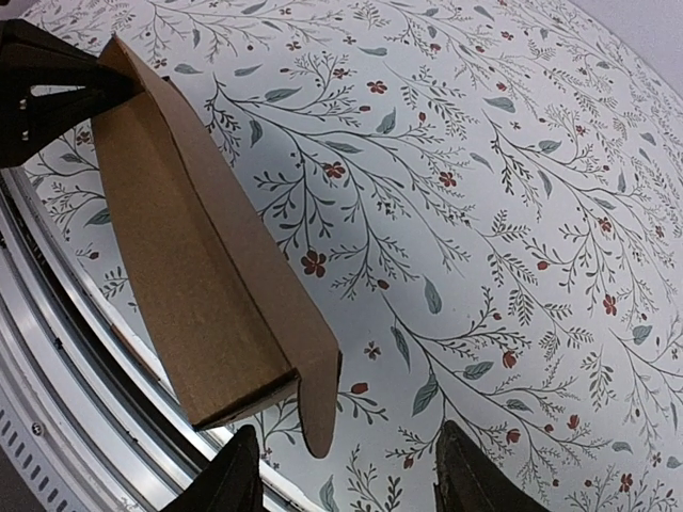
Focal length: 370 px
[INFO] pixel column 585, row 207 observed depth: 27.8 centimetres
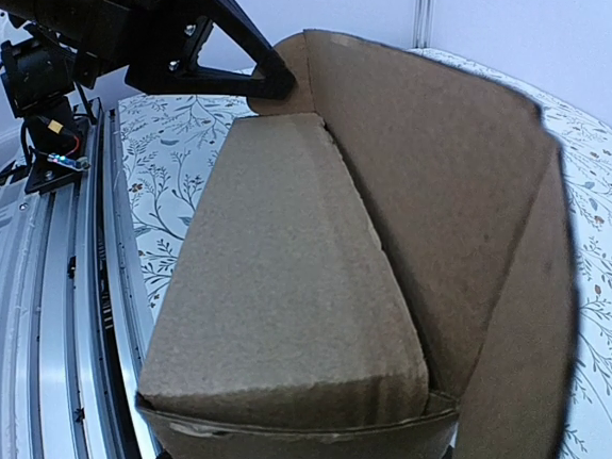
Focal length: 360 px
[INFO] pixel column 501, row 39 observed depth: 60.0 centimetres
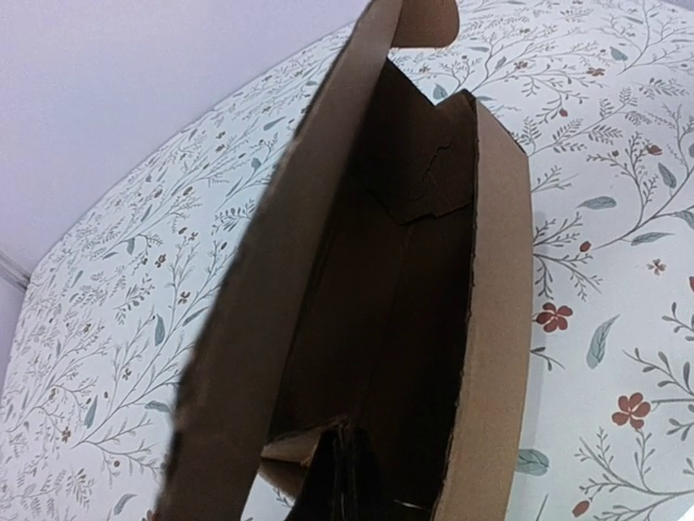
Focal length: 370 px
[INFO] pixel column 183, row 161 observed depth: 48.0 centimetres
